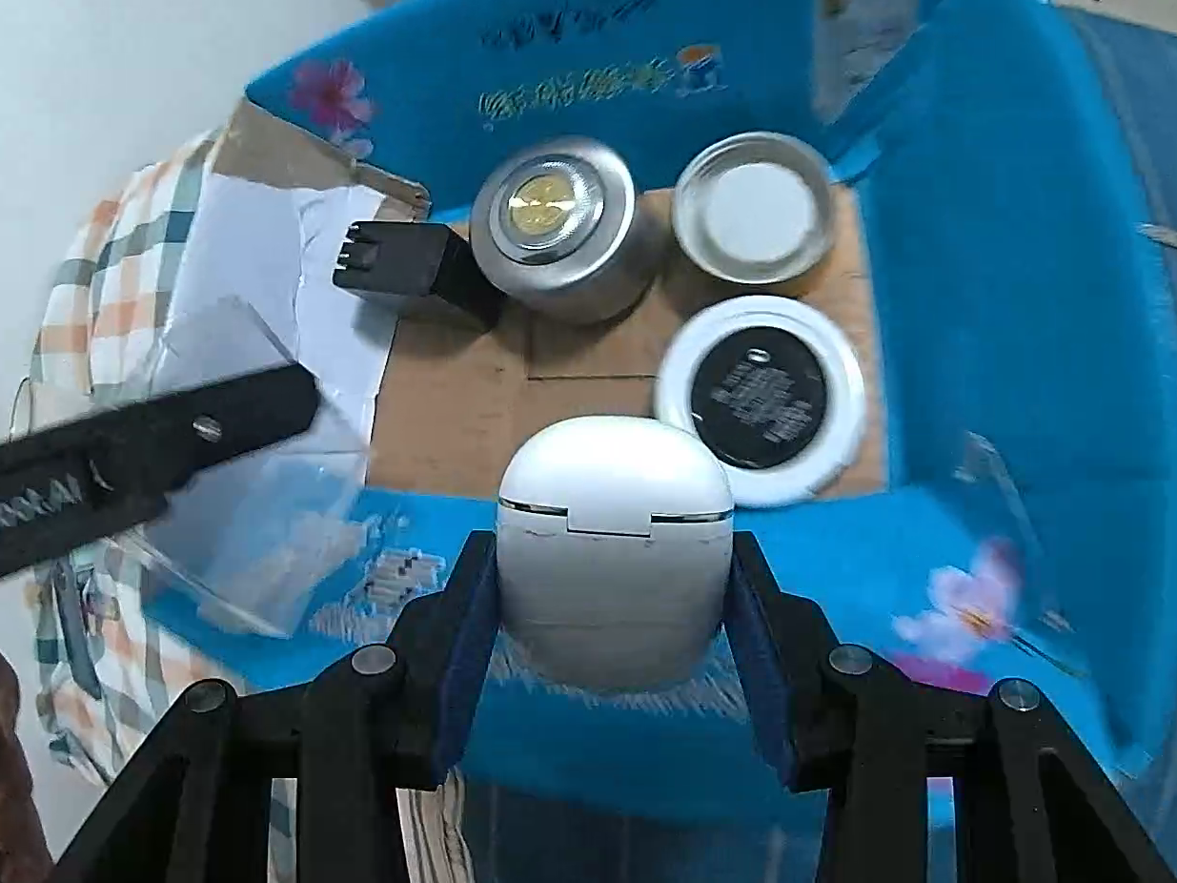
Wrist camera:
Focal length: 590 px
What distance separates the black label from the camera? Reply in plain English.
Roughly 19.2 centimeters from the viewpoint.
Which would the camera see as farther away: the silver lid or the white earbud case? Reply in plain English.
The silver lid is further away.
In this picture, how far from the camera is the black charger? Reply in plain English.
Close to 22.2 centimeters.
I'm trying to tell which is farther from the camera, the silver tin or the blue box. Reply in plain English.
The silver tin is further away.
